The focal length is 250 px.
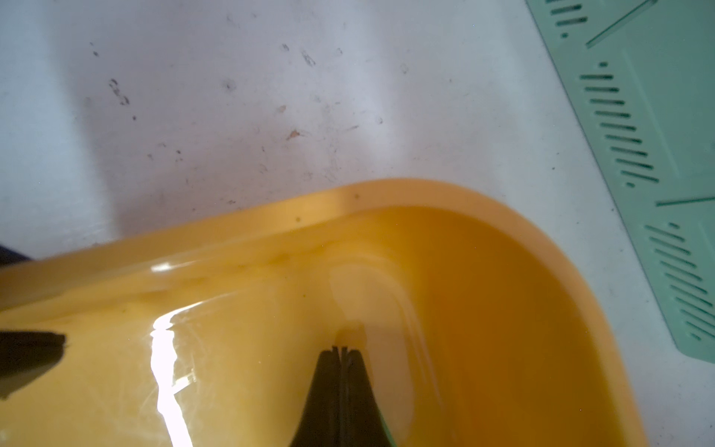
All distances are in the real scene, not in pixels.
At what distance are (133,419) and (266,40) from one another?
0.516 ft

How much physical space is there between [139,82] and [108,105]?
15 mm

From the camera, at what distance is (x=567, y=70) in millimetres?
135

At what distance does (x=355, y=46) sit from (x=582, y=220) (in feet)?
0.481

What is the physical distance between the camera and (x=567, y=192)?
13.5 cm

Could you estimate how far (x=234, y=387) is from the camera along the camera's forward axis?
0.101 meters

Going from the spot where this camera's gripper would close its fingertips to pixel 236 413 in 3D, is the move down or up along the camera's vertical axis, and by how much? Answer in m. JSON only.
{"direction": "down", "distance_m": 0.021}

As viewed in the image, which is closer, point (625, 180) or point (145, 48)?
point (145, 48)

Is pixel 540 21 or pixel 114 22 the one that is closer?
pixel 114 22

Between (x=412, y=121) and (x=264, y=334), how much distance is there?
0.114 meters

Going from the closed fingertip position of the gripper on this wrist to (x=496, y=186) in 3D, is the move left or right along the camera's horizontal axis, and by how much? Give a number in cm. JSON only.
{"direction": "right", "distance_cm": 7.7}

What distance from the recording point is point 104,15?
108mm

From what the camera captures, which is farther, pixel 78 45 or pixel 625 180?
pixel 625 180

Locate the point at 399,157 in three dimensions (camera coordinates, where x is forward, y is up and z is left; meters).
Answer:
(0.122, 0.030, -0.026)

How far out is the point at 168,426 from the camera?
96 mm

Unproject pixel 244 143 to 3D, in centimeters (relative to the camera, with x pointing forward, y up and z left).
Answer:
(11.2, 3.3, 4.5)

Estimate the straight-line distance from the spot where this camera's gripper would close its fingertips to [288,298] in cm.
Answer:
3.4

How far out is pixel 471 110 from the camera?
0.130 meters

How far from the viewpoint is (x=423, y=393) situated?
112 mm

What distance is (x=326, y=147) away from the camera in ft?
0.384

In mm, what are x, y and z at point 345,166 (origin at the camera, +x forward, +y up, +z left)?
(117, 25, 0)

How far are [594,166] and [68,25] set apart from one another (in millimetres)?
263

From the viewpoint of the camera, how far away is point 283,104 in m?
0.116

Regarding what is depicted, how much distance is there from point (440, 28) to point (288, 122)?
0.307ft

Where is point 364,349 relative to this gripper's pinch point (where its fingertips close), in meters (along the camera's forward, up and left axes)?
(0.014, -0.001, -0.008)
